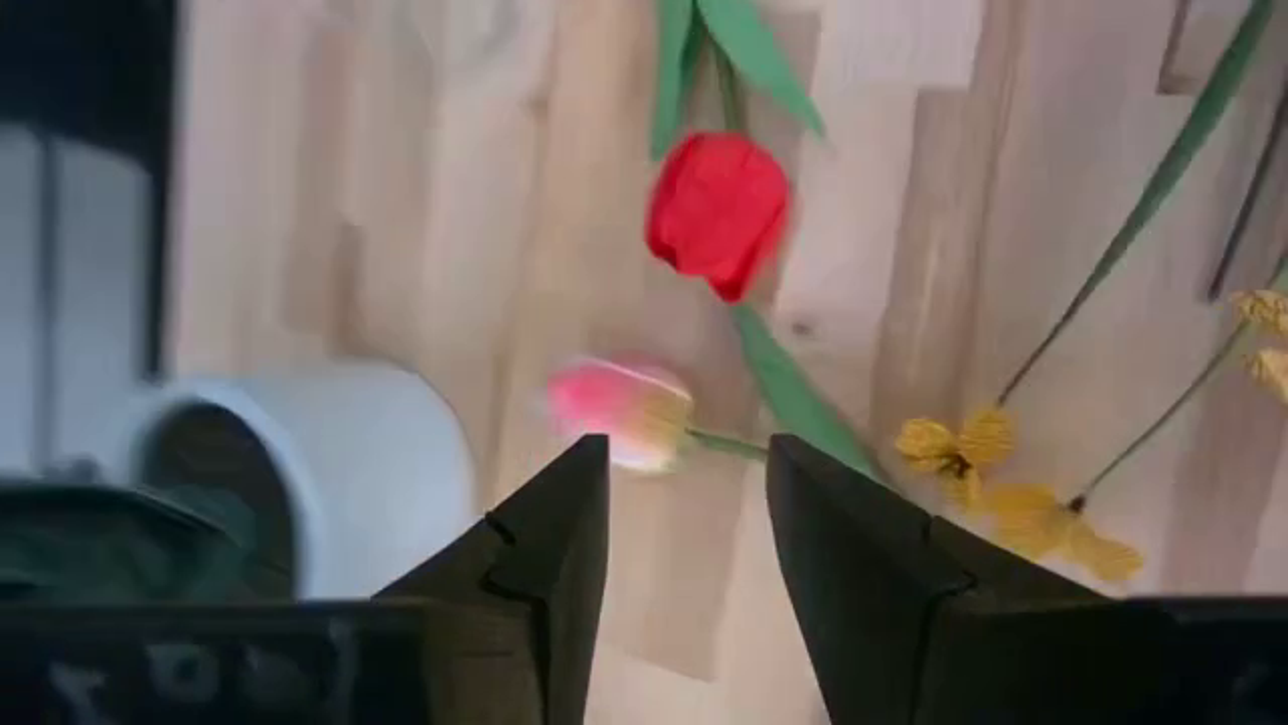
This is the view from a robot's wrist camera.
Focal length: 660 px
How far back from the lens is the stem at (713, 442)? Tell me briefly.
The depth of the stem at (713, 442) is 21.2 centimeters.
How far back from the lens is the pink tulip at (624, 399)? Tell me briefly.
The depth of the pink tulip at (624, 399) is 21.5 centimeters.
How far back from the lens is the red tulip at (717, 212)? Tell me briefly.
The depth of the red tulip at (717, 212) is 18.9 centimeters.
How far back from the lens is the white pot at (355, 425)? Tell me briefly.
The depth of the white pot at (355, 425) is 21.3 centimeters.
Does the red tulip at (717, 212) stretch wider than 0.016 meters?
Yes.
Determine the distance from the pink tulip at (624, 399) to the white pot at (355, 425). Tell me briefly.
distance from the pink tulip at (624, 399) to the white pot at (355, 425) is roughly 8.9 centimeters
